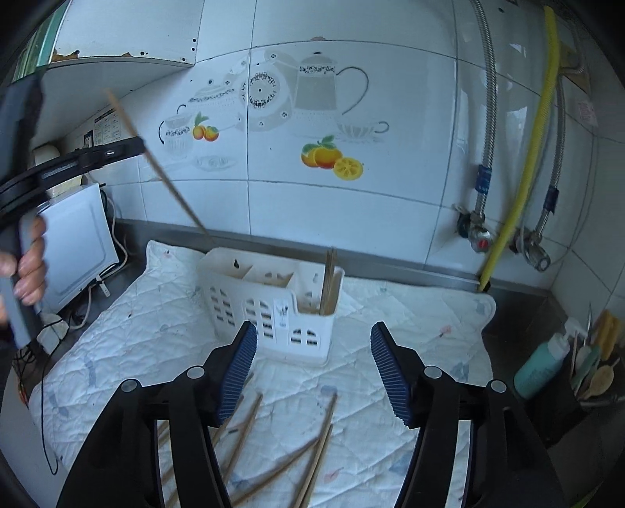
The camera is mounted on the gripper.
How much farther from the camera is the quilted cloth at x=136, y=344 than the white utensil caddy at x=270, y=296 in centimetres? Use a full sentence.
The quilted cloth at x=136, y=344 is more remote from the camera than the white utensil caddy at x=270, y=296 by 4.9 cm.
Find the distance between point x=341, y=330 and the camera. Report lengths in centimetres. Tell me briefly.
Measured from the camera, point x=341, y=330 is 40.8 cm away.
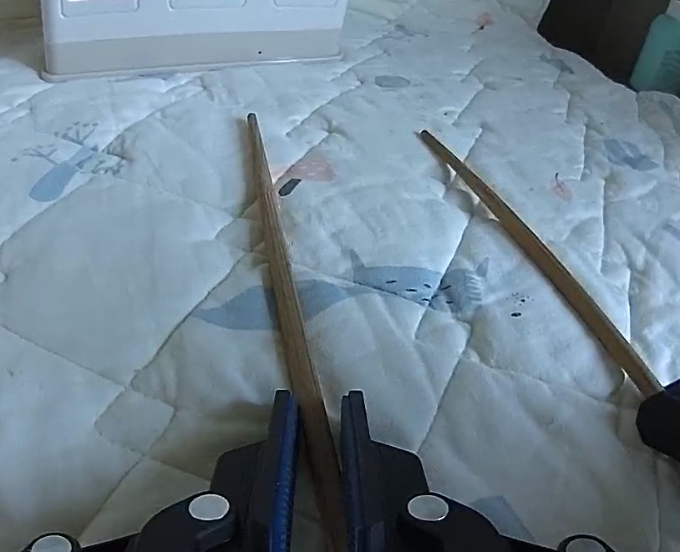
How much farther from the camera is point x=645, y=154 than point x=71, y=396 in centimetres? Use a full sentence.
Point x=645, y=154 is more remote from the camera than point x=71, y=396 by 18.0 cm.
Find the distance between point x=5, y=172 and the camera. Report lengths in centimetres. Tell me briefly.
Measured from the camera, point x=5, y=172 is 17.7 cm away.
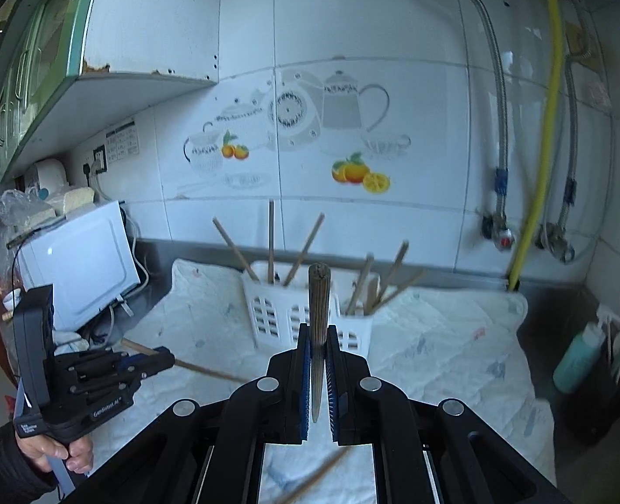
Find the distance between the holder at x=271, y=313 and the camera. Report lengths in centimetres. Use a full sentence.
Measured from the camera, the holder at x=271, y=313 is 38.7 cm away.
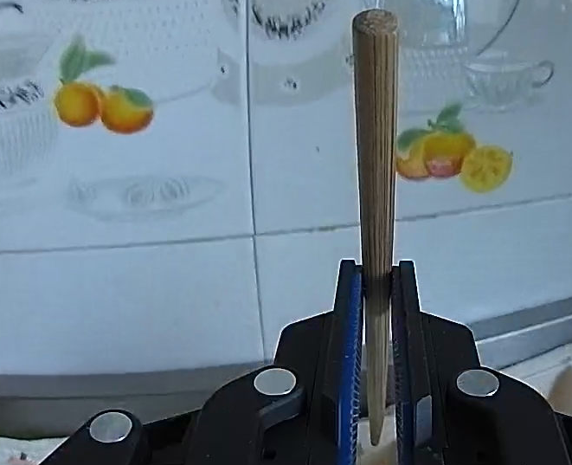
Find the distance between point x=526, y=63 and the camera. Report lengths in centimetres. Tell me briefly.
Measured from the camera, point x=526, y=63 is 35.2 cm away.
